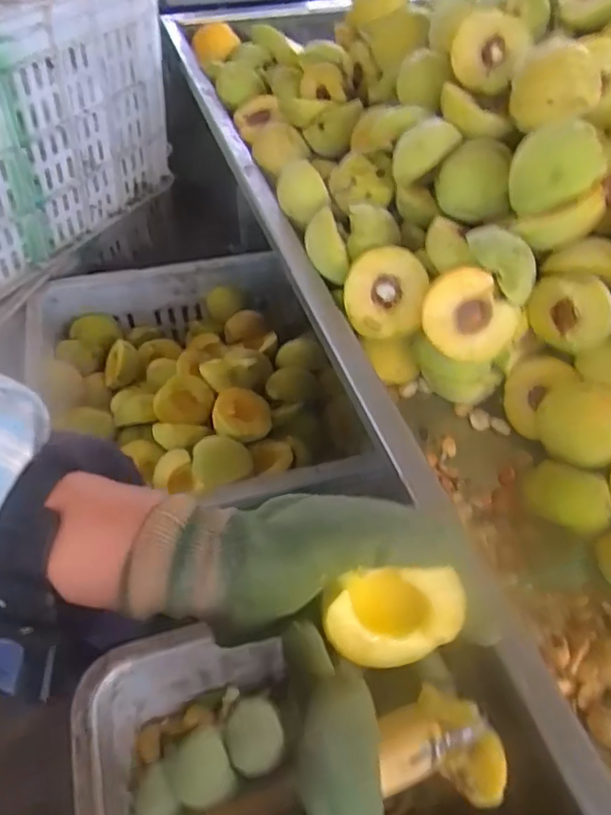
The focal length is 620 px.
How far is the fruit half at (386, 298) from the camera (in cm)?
45.2
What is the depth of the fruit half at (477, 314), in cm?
41.5
